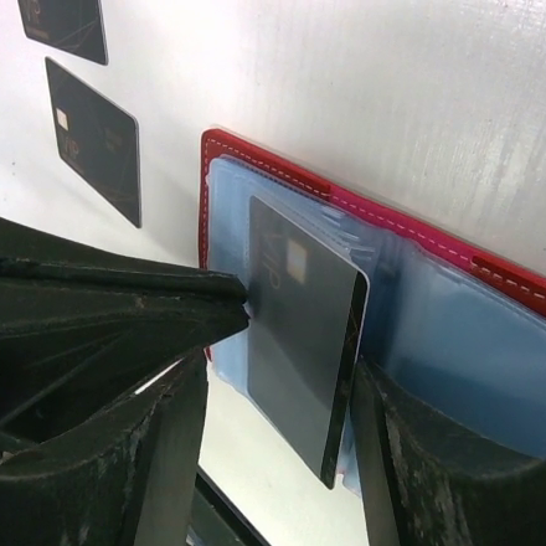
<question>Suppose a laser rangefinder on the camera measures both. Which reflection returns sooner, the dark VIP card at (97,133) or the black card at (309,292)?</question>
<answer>the black card</answer>
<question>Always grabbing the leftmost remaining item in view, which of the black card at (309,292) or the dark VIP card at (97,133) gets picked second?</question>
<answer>the black card</answer>
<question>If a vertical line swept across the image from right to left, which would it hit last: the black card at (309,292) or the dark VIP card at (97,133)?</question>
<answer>the dark VIP card</answer>
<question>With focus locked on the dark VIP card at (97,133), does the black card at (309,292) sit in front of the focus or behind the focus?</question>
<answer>in front of the focus</answer>
